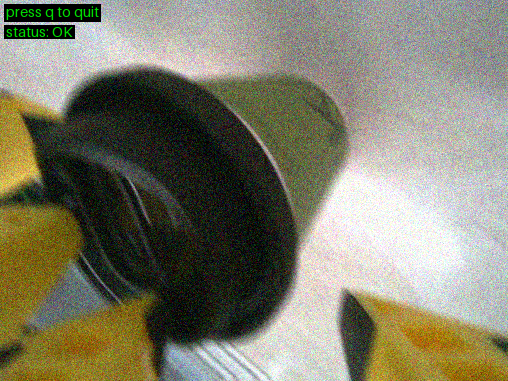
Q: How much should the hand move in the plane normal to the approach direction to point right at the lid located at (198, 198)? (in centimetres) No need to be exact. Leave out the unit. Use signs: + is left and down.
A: [1, -4]
